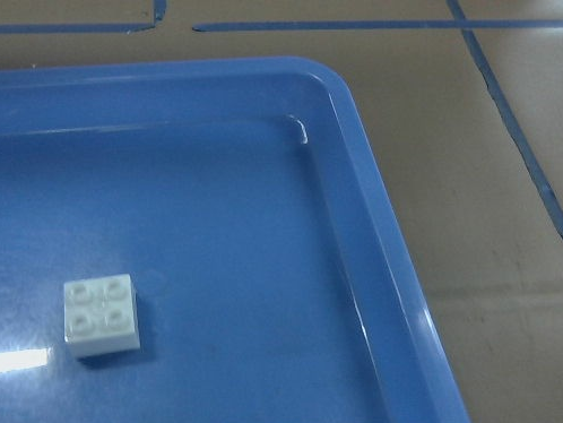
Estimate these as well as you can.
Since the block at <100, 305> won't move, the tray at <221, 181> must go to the left in the image to meet it.
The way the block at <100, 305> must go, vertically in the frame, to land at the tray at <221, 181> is up.
